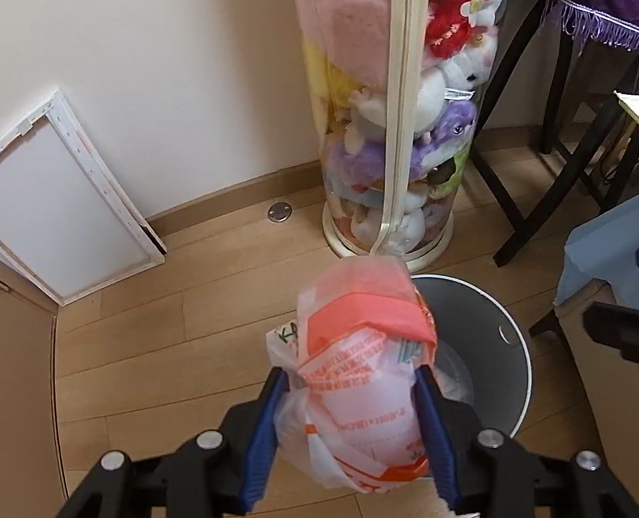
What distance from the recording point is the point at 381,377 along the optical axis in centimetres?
9.0

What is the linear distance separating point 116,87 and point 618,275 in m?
0.810

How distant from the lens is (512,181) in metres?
0.779

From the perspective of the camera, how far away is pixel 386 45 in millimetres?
291

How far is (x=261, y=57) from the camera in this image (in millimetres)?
525

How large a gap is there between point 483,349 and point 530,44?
0.685 meters

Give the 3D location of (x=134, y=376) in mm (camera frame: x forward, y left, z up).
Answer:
(652, 426, -251)

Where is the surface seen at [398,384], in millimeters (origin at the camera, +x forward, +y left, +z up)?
(93, -23, -37)

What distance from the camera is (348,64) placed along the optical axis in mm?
344

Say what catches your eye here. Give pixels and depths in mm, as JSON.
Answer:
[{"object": "grey round bin", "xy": [509, 336], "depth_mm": 337}]

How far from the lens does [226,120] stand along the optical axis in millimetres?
622

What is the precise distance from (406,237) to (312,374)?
0.538 m

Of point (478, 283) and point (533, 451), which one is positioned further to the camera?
point (478, 283)

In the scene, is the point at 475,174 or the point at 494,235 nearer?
the point at 494,235

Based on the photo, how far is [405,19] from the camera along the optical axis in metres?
0.258

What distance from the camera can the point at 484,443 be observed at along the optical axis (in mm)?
65

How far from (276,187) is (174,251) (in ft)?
0.979

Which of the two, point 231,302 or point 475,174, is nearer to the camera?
point 231,302
